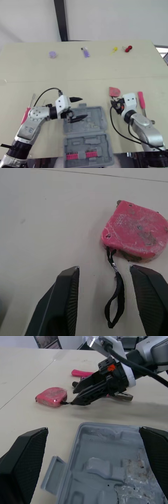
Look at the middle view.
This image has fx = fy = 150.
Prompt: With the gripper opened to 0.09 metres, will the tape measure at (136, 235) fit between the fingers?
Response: yes

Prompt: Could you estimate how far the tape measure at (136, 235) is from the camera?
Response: 0.133 metres

